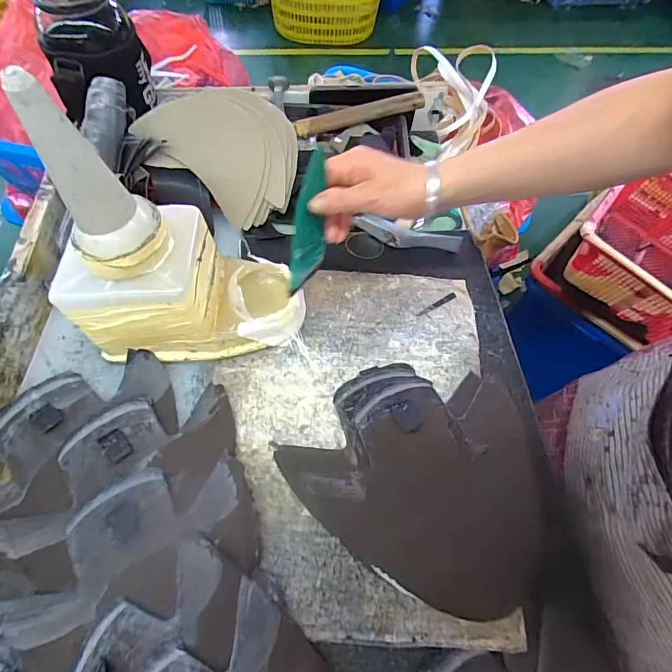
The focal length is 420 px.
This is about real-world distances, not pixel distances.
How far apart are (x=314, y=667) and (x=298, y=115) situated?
0.64 metres

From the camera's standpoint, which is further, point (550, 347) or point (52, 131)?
point (550, 347)

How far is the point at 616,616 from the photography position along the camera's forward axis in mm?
419

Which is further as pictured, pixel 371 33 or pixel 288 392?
pixel 371 33

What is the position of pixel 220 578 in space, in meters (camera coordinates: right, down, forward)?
(-0.089, 0.183, 0.333)

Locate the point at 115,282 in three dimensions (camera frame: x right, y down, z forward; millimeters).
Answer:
(-182, -45, 333)

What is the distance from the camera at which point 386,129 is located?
1.986 feet

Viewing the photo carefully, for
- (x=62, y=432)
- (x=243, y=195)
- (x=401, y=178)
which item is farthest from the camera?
(x=243, y=195)

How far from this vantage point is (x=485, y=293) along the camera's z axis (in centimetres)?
49.8

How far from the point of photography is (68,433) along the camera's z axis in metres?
0.39

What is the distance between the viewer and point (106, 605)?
1.109 feet

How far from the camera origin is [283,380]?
422 millimetres

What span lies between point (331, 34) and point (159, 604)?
8.743 feet

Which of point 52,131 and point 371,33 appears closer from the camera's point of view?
point 52,131

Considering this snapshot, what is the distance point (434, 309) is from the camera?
0.48 meters

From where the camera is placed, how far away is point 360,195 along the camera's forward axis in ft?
1.09

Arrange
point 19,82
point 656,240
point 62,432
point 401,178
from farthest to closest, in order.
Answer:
point 656,240, point 62,432, point 401,178, point 19,82

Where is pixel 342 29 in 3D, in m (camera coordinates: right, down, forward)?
(0.032, -1.720, 2.182)

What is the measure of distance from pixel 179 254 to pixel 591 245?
2.349ft

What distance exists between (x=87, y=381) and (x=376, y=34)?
8.627 ft

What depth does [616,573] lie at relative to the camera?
0.41 m

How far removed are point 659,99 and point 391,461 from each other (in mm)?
358

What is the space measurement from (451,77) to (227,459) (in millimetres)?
902
